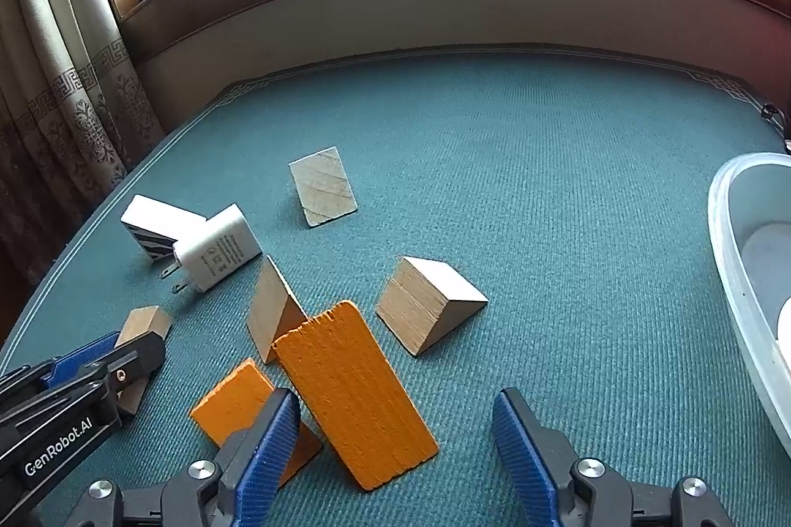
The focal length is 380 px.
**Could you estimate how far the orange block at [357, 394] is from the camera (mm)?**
About 113 mm

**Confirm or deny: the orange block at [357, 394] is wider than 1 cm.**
Yes

